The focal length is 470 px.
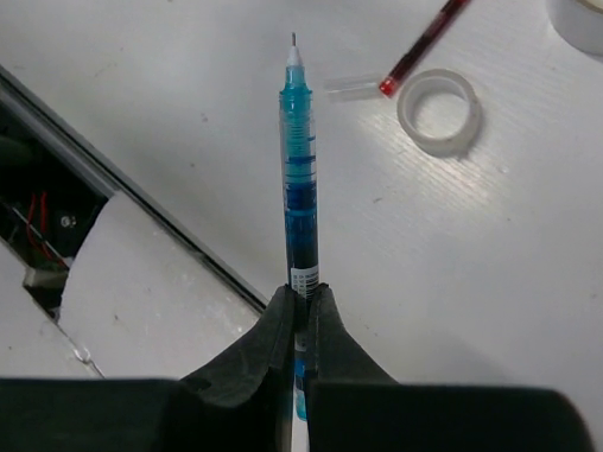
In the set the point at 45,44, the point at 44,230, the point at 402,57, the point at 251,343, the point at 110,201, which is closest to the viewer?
the point at 251,343

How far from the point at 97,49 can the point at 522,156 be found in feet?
1.259

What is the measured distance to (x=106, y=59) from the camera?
1.440 feet

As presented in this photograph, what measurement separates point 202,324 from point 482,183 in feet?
0.763

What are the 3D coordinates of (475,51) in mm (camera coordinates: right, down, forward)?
(114, -114, 300)

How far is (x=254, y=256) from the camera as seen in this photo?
359 millimetres

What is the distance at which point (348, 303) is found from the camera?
0.325 metres

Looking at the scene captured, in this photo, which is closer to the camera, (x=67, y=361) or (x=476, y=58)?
(x=476, y=58)

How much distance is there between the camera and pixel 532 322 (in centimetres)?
27.5

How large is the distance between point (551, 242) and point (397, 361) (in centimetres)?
12.4

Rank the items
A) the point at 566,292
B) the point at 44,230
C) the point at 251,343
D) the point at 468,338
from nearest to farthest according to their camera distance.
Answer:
the point at 251,343 < the point at 566,292 < the point at 468,338 < the point at 44,230

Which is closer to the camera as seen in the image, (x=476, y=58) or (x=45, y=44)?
(x=476, y=58)

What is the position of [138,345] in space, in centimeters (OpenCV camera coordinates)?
(-13.7, 10.1, 39.6)

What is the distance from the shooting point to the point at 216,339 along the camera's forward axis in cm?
36.2

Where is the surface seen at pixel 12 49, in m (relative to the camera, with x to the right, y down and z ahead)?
(-0.299, -0.183, 0.497)

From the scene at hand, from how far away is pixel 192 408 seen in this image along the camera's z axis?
39 mm

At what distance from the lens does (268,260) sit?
354 millimetres

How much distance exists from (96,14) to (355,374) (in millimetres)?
476

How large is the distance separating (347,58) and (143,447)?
338mm

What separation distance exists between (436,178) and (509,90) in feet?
0.232

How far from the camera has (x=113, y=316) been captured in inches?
16.11

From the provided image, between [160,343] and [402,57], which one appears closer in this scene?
[402,57]

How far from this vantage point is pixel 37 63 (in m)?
0.480
